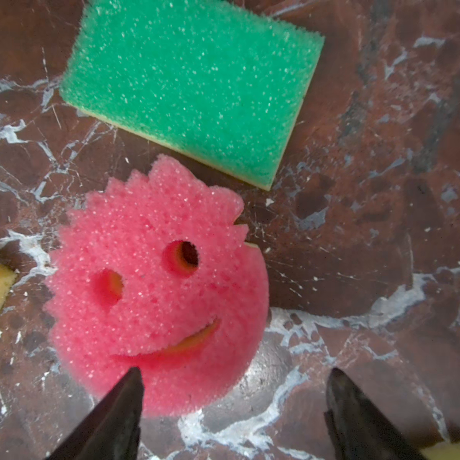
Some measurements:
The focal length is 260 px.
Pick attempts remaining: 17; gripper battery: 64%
<question>Measure the width of the pink smiley sponge near 160,286 from the image. No need to be exact.</question>
<answer>Roughly 101 mm</answer>
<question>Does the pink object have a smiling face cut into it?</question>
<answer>Yes, the pink object has a smiling face cut into it.</answer>
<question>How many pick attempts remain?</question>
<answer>There are 17 pick attempts remaining.</answer>
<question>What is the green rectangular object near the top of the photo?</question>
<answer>A sponge</answer>
<question>Compute the depth of the pink smiley sponge near 160,286 in camera coordinates. No need to be exact.</question>
<answer>Roughly 115 mm</answer>
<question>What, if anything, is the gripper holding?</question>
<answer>The gripper does not appear to be holding anything.</answer>
